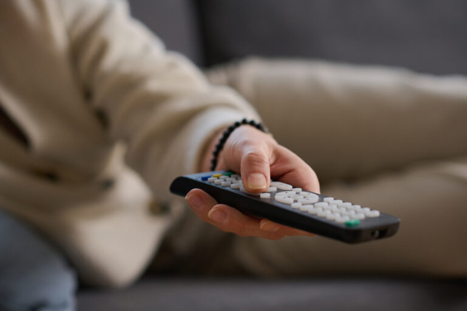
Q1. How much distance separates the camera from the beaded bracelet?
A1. 26.0 inches

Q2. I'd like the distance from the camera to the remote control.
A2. 20.5 inches

